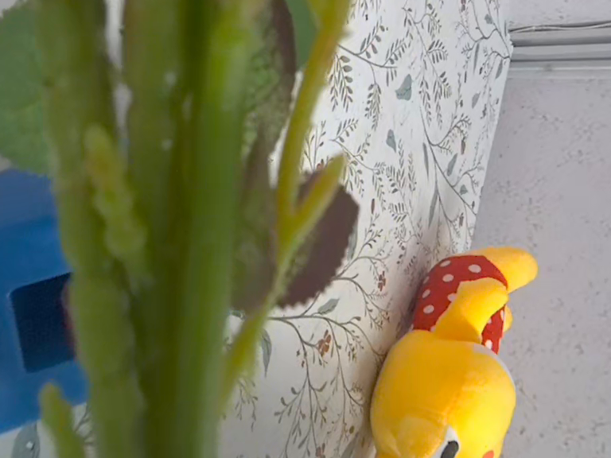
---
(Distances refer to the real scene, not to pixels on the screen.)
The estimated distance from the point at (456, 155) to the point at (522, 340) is 22.0 cm.
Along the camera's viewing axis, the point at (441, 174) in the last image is 49.8 cm out.
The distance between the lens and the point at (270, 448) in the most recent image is 29.8 cm.
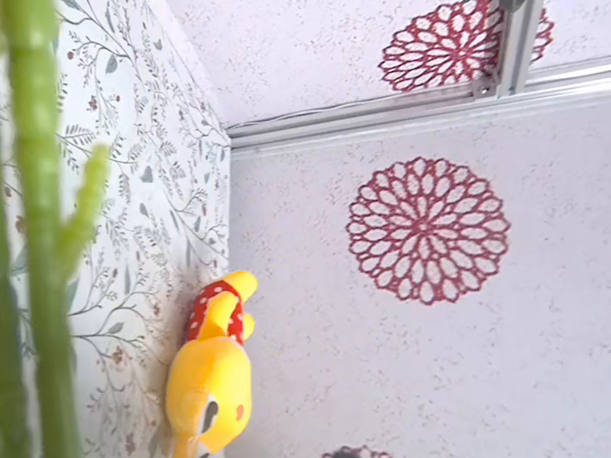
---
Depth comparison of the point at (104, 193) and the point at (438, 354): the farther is the point at (438, 354).
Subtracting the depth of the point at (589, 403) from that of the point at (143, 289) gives -20.8 cm.
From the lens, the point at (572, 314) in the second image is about 74.7 cm away.
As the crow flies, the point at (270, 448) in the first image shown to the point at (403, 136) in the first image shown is 22.4 cm.
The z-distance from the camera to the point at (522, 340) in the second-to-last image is 64.3 cm.
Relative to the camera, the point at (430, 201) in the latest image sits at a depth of 81.9 cm.
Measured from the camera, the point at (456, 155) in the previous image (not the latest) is 53.2 cm away.
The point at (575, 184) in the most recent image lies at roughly 79.3 cm from the camera.
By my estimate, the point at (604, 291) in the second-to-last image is 62.5 cm from the camera.
